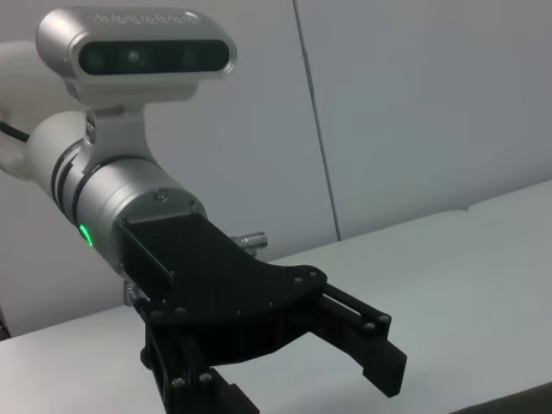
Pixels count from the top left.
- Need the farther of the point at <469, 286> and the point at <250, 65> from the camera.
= point at <250, 65>
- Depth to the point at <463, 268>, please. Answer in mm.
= 718
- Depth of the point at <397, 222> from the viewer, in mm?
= 928
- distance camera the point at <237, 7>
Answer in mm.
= 815
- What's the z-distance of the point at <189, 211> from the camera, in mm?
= 428
